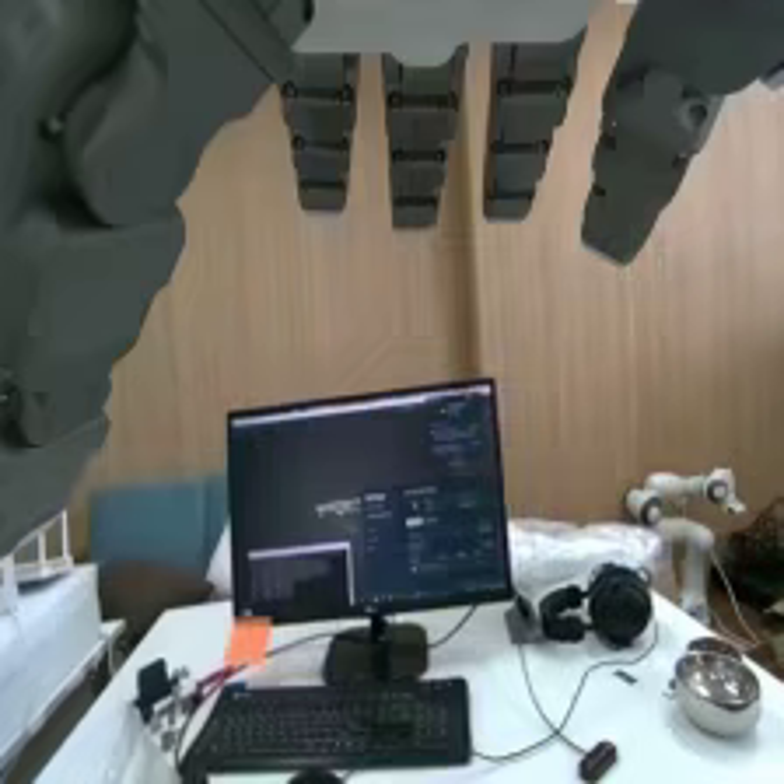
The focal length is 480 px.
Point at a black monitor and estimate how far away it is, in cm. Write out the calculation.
Position in the image: (376, 509)
Edge pixels: (233, 546), (505, 522)
Size in pixels = √((505 - 233)² + (546 - 522)²) = 273 px
True size ≈ 53.5 cm
Distance = focal length × true size / size in pixels = 480 × 53.5 / 273 = 94.1 cm
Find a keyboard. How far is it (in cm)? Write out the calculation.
Position in the image: (407, 722)
Edge pixels: (202, 733), (468, 719)
Size in pixels = √((468 - 202)² + (733 - 719)²) = 266 px
True size ≈ 43.4 cm
Distance = focal length × true size / size in pixels = 480 × 43.4 / 266 = 78.3 cm
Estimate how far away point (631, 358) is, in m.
2.62
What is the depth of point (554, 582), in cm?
102.8
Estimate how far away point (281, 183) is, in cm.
262.0
